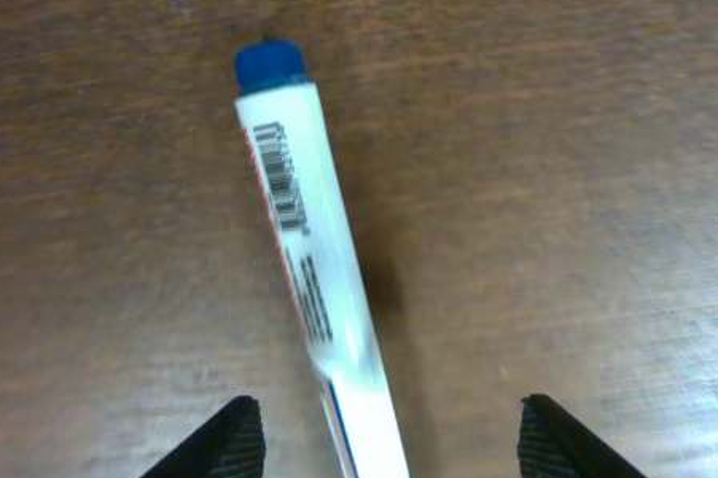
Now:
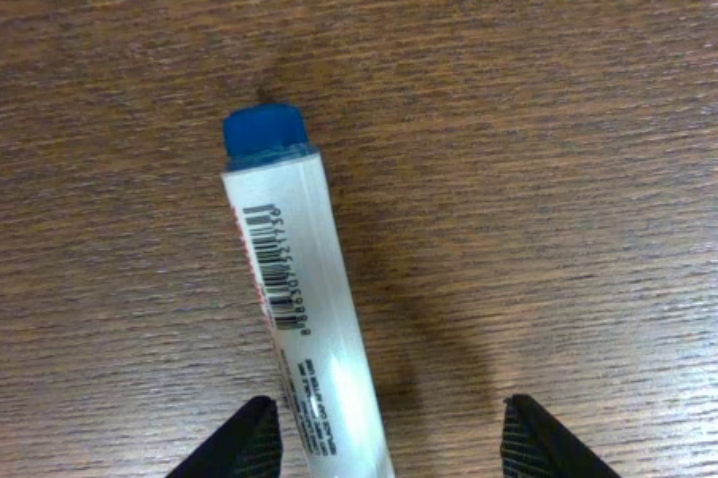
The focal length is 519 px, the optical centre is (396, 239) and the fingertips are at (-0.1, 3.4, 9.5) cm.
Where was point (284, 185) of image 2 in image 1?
[287, 109]
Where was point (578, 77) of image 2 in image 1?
[533, 20]
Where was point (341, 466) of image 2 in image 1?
[337, 349]
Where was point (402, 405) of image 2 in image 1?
[389, 310]
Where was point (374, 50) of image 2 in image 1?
out of view
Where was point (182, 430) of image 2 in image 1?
[200, 337]
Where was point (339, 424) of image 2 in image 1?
[336, 315]
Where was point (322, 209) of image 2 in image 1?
[318, 129]
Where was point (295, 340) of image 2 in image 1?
[297, 239]
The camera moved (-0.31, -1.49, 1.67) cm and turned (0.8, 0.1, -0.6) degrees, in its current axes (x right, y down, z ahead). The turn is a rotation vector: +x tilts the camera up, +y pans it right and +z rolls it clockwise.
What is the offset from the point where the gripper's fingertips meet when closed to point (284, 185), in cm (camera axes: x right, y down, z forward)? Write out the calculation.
Match in image 1: (287, 109)
Lens distortion: small
With the camera's turn undone = (287, 109) rotated by (-0.8, -0.1, 0.6) degrees = (288, 115)
Shift in y = 115 − 185 = -70 px
Pixels from centre = 115 − 239 = -124 px
Depth = (focal length × move down − pixels from centre × move ahead) ÷ shift = (519 × (-1.49) − (-124) × 1.67) ÷ (-70) = (-773.31 − (-207.08)) ÷ (-70) = -566.23 ÷ (-70) = 8.1 cm
Right of the camera = (x − centre x) × depth ÷ focal length = (284 − 396) × 8.1 ÷ 519 = -1.7 cm
Down from the camera = (y − centre y) × depth ÷ focal length = (185 − 239) × 8.1 ÷ 519 = -0.8 cm
From the fingertips = (right, down, depth) − fingertips = (-1.7, -0.8, 8.1) − (-0.1, 3.4, 9.5) = (-1.6, -4.2, -1.4) cm
Between the fingers? no
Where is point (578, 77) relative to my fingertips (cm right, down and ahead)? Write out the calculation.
Match in image 1: (533, 20)
Lens distortion: small
With the camera's turn undone = (533, 20) rotated by (-0.8, -0.1, 0.6) degrees = (533, 30)
Shift in y = 30 − 77 = -47 px
Pixels from centre = 30 − 239 = -209 px
Depth = (focal length × move down − pixels from centre × move ahead) ÷ shift = (519 × (-1.49) − (-209) × 1.67) ÷ (-47) = (-773.31 − (-349.03)) ÷ (-47) = -424.28 ÷ (-47) = 9.0 cm
Right of the camera = (x − centre x) × depth ÷ focal length = (578 − 396) × 9.0 ÷ 519 = 3.2 cm
Down from the camera = (y − centre y) × depth ÷ focal length = (77 − 239) × 9.0 ÷ 519 = -2.8 cm
From the fingertips = (right, down, depth) − fingertips = (3.2, -2.8, 9.0) − (-0.1, 3.4, 9.5) = (3.3, -6.2, -0.5) cm
Between the fingers? no
